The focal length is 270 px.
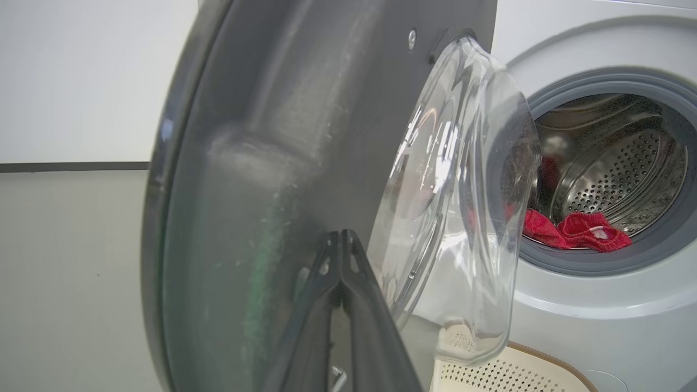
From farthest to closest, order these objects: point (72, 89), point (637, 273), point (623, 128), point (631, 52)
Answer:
point (72, 89) → point (623, 128) → point (637, 273) → point (631, 52)

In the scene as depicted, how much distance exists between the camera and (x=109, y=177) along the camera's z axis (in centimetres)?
91.3

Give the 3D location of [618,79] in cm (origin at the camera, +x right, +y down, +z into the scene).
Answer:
(35.8, -14.6, 33.3)

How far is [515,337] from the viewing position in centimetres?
50.8

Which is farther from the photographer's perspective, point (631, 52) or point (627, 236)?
point (627, 236)

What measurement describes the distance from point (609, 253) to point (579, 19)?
14.69 inches

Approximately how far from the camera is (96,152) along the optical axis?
83.1cm

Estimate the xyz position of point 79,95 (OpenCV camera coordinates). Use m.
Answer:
(-0.782, -0.276, 0.742)

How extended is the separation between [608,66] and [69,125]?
4.209ft

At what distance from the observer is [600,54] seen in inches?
13.09

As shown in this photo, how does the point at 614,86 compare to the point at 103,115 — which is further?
the point at 103,115

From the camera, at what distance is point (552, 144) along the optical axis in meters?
0.649

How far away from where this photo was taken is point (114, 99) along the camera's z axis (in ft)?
2.470

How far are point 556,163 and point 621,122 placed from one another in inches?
5.95

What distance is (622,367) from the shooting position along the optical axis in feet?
1.422

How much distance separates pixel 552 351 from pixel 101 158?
130.6 centimetres

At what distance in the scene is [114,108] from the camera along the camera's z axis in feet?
2.509

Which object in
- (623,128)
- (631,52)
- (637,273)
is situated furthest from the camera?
(623,128)

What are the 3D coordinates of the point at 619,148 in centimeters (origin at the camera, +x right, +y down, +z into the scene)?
(62.7, -9.5, 58.6)

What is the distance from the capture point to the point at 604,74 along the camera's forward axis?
33.7cm

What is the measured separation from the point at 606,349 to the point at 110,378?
875 mm

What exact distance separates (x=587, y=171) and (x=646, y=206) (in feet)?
0.460

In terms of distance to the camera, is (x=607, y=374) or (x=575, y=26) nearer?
(x=575, y=26)
